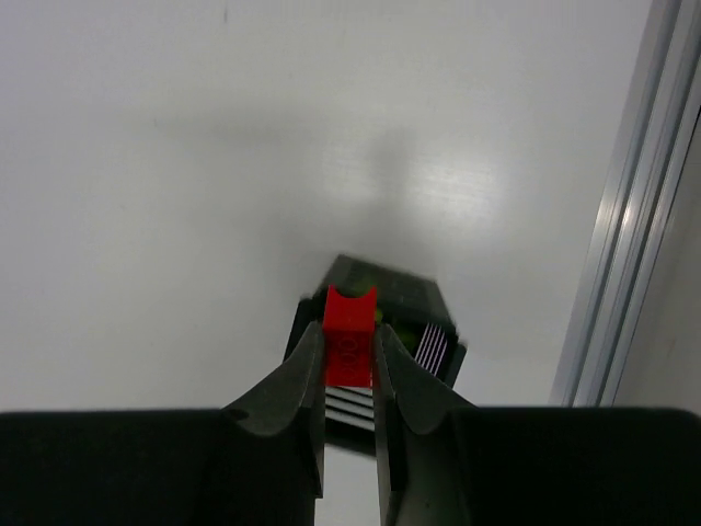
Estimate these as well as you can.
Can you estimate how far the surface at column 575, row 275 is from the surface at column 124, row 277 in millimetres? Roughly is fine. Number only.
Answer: 337
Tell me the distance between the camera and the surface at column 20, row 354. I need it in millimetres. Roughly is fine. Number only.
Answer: 350
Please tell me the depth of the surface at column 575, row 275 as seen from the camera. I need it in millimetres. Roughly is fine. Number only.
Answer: 308
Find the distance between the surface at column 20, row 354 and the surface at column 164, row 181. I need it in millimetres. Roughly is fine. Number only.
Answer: 196
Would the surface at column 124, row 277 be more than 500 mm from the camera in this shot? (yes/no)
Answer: no
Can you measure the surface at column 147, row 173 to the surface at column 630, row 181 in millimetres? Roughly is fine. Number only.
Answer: 341
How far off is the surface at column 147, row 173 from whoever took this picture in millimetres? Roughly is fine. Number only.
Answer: 311
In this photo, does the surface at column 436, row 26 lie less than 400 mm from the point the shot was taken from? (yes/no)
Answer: yes
